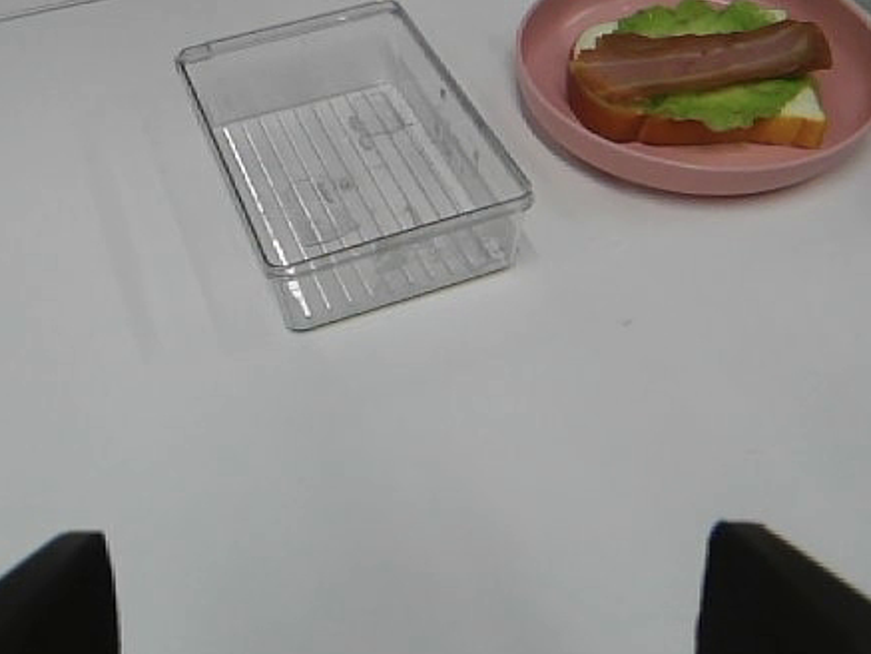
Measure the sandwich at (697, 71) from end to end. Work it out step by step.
Actual span ≈ 13.5 cm
Edges: (568, 69), (812, 73)
Span in pixels = √((812 − 568)² + (73 − 69)²) = 244 px
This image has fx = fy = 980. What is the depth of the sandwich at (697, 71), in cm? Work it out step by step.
Depth = focal length × actual span ÷ span in pixels = 980 × 13.5 ÷ 244 = 54.2 cm
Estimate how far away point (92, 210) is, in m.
0.536
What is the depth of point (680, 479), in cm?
41.6
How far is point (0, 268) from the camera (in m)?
0.509
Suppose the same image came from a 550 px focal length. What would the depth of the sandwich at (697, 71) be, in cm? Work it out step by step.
Depth = focal length × actual span ÷ span in pixels = 550 × 13.5 ÷ 244 = 30.4 cm
